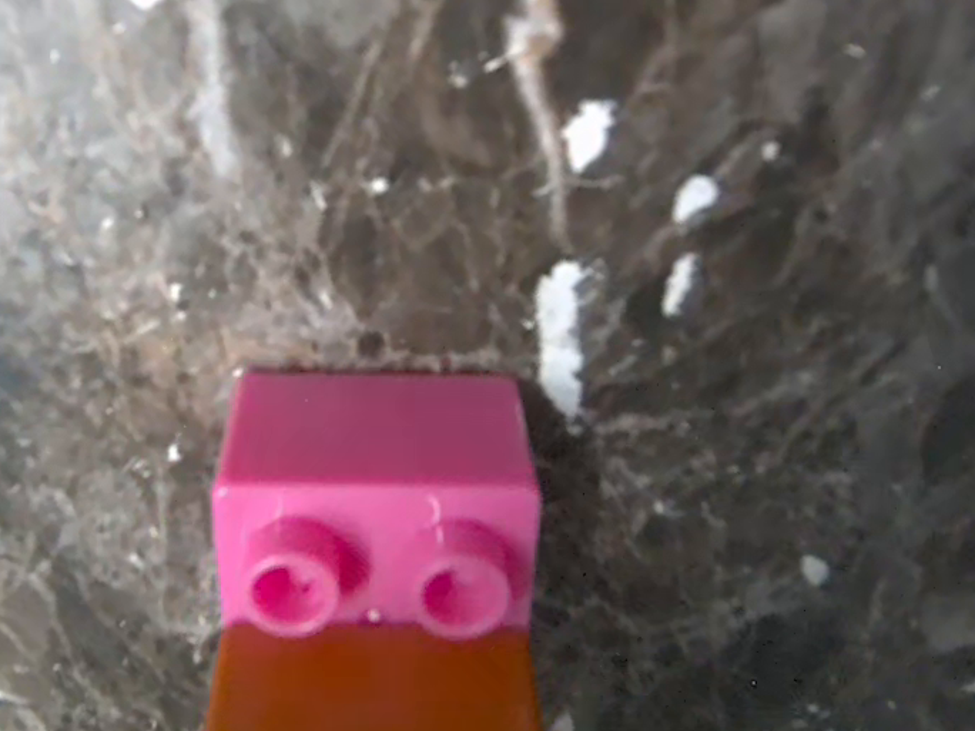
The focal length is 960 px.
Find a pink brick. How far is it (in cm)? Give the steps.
Pixel: (374, 503)
Edge pixels: (213, 503), (539, 505)
Size in pixels = √((539 − 213)² + (505 − 503)²) = 326 px
Physical size ≈ 3.2 cm
Depth = focal length × physical size / size in pixels = 960 × 3.2 / 326 = 9.4 cm
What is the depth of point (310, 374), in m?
0.110
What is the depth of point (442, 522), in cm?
9.4
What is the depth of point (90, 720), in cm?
13.5
